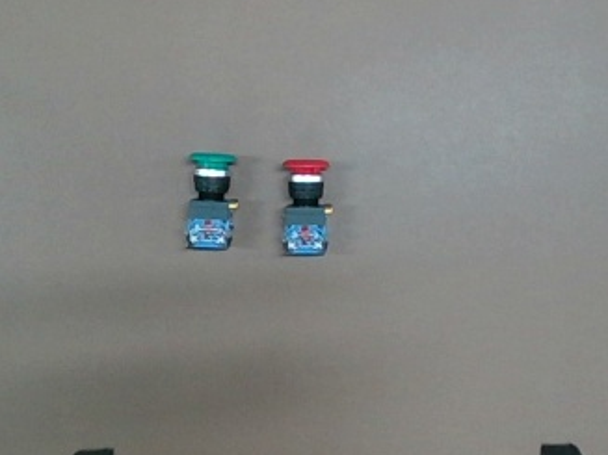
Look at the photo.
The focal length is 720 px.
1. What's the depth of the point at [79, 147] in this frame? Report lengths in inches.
24.5 in
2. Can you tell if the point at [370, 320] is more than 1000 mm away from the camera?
Nope
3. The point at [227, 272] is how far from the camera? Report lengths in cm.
62.1 cm
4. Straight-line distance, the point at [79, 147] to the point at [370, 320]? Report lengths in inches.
11.2 in
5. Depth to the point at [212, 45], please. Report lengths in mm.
608 mm
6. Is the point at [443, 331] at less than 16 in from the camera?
Nope
